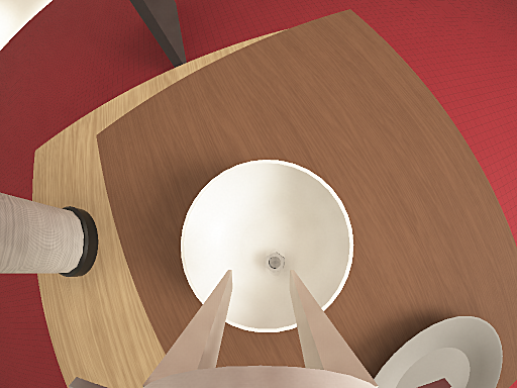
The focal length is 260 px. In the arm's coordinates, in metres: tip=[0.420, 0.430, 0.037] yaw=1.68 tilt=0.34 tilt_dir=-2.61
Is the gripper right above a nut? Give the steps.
Nut: at (270, 267)
Spot straight below the gripper: (271, 272)
Gap right in the picture ≈ 0.001 m
Gap up in the picture ≈ 0.005 m
Picture right, in the arm's axes = (cos(yaw), sin(yaw)) = (cos(1.68), sin(1.68)) = (-0.109, 0.994)
Picture up, in the arm's axes = (-sin(yaw), cos(yaw)) = (-0.994, -0.109)
Move = gap right × picture right + gap up × picture up = 0.001 × (-0.109, 0.994) + 0.005 × (-0.994, -0.109) = (-0.005, 0.000) m
New position = tip + move = (0.420, 0.430) + (-0.005, 0.000) = (0.415, 0.430) m
Length of the move = √((-0.005)² + 0.000²) = 0.005 m
Lined up (within 0.02 m)? 0.005 < 0.02, so yes
